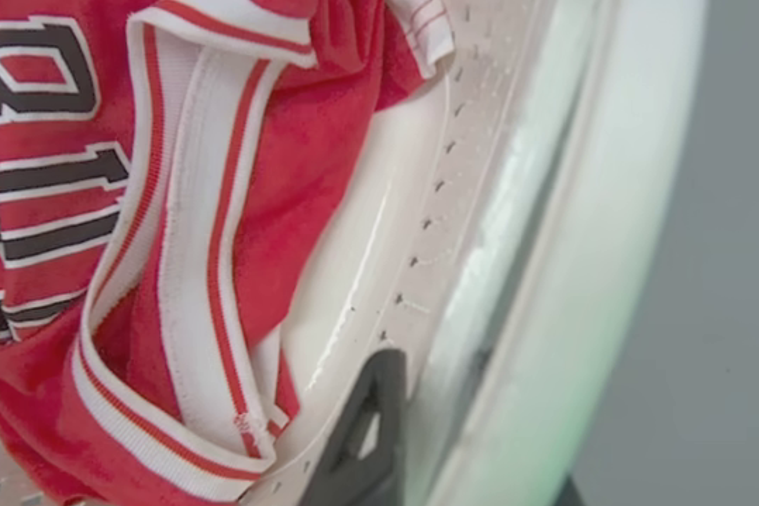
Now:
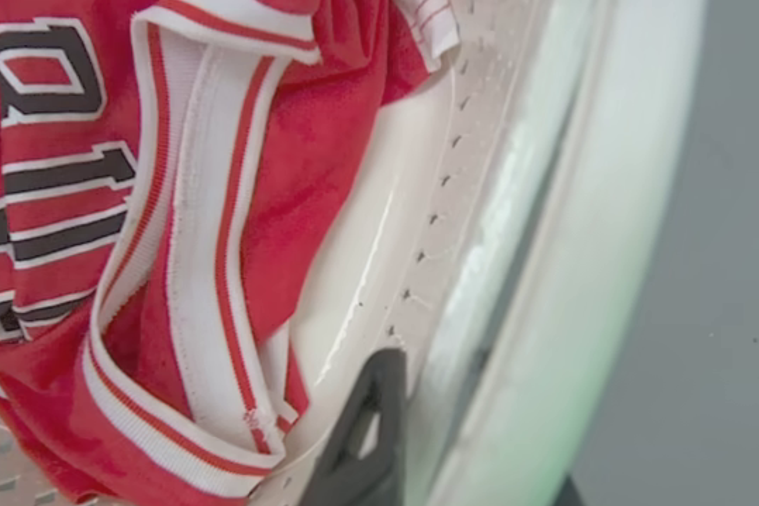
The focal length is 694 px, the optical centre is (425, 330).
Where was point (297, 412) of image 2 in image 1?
[288, 416]
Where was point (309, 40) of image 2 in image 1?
[305, 43]
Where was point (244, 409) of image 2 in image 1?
[235, 413]
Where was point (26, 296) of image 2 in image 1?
[15, 296]
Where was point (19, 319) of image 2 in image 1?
[8, 319]
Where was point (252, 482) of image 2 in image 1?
[242, 487]
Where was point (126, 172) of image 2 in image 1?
[118, 173]
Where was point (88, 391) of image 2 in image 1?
[76, 393]
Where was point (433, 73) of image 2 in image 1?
[427, 80]
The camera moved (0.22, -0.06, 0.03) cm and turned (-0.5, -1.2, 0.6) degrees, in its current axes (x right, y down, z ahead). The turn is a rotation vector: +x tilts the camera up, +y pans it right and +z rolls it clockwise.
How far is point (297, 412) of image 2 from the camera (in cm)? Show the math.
Same point in image 1: (288, 416)
Lens distortion: small
Corrected for the turn = (288, 416) rotated by (0.5, 1.2, -0.6) degrees = (304, 411)
Disparity in x = 304 - 297 = 7 px, too small to triangulate
Depth by eye ~ 25.2 cm
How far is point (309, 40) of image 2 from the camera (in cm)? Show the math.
Same point in image 1: (305, 43)
Lens distortion: small
Corrected for the turn = (305, 43) rotated by (0.5, 1.2, -0.6) degrees = (316, 38)
Disparity in x = 316 - 309 = 7 px, too small to triangulate
Depth by eye ~ 23.0 cm
